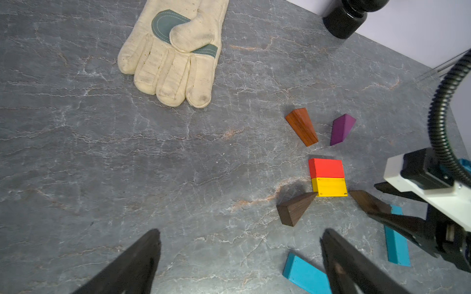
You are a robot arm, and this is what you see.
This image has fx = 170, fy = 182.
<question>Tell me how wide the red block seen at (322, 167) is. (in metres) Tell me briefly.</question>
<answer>Best guess: 0.029 m.</answer>
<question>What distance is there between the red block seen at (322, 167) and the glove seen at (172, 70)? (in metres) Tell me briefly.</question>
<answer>About 0.281 m.</answer>
